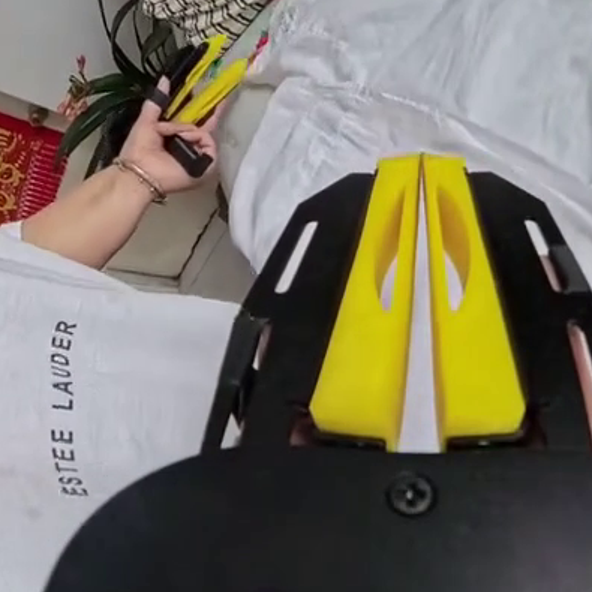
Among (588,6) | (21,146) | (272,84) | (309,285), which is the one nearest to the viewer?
(309,285)

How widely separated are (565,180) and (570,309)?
0.488ft

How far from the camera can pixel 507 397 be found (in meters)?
0.062

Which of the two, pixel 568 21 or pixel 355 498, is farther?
pixel 568 21

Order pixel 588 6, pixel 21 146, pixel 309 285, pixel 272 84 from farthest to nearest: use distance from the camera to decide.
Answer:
pixel 21 146
pixel 272 84
pixel 588 6
pixel 309 285

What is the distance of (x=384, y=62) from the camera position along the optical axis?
278 mm

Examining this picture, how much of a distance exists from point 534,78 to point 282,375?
23.1 cm

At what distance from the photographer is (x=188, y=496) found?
5.8 centimetres

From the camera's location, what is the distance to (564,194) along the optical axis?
0.178 m

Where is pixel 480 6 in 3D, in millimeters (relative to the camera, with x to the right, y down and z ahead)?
(122, -195, 222)

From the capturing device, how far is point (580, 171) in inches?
6.95

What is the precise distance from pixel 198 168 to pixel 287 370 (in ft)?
1.317

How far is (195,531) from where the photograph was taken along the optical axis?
5.4 cm

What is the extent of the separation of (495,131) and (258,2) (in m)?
0.407

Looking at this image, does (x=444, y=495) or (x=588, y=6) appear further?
(x=588, y=6)

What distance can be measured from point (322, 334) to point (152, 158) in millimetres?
410

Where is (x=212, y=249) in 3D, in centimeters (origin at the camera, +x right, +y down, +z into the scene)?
(-36.0, -18.6, 181.2)

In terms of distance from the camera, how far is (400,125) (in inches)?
10.35

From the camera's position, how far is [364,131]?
284mm

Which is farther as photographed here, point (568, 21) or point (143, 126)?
point (143, 126)

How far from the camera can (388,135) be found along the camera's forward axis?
10.67 inches

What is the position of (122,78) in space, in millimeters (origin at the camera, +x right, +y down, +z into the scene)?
(-494, -537, 1000)

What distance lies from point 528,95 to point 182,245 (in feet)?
5.892
